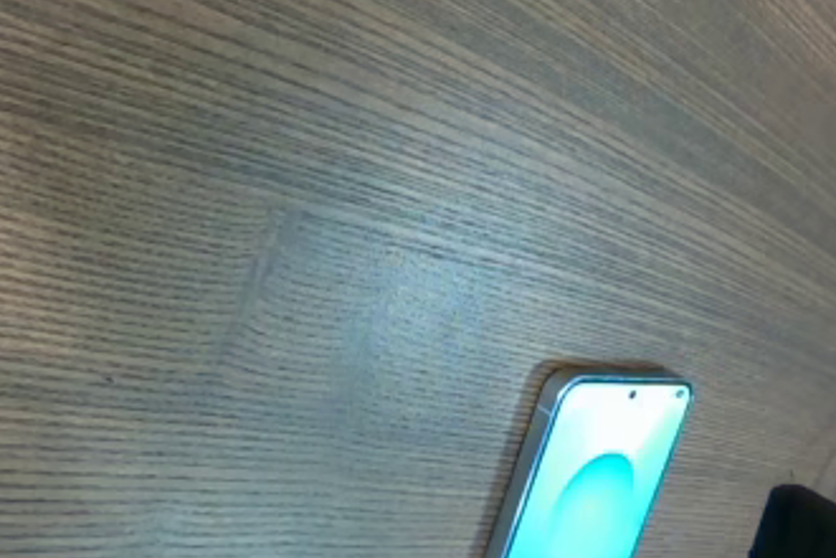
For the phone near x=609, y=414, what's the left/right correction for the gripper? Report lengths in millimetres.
77 mm to the right, roughly.
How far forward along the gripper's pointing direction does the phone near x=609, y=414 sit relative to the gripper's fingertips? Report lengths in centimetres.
The phone near x=609, y=414 is 13.3 cm ahead.
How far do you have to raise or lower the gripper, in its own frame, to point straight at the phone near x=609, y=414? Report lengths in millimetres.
The gripper should go 88 mm down.
